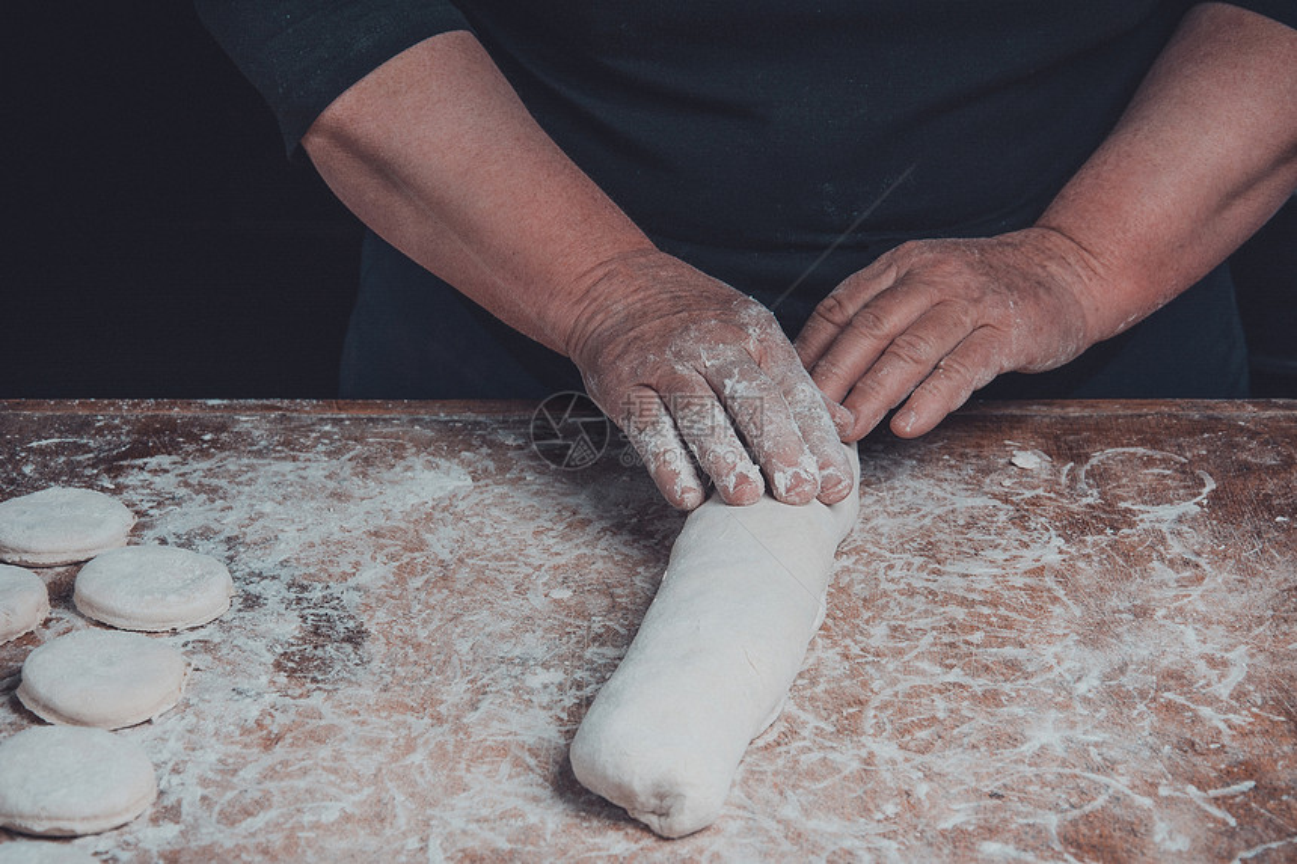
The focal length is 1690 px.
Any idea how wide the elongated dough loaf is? 72 mm.
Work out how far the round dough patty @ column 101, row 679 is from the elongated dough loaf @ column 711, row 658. 272 mm.
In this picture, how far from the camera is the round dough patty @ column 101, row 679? 755 mm.
